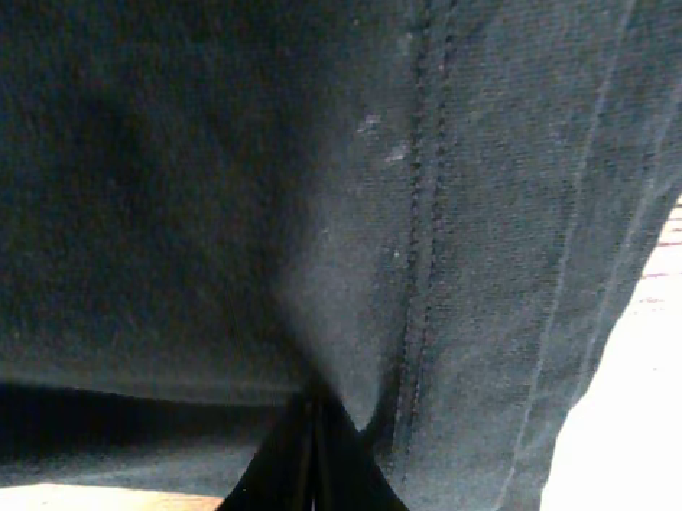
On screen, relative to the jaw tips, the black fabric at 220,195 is higher.
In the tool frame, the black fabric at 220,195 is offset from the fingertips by 2 centimetres to the left, 5 centimetres up and 0 centimetres forward.
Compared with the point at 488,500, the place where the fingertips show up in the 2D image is higher.
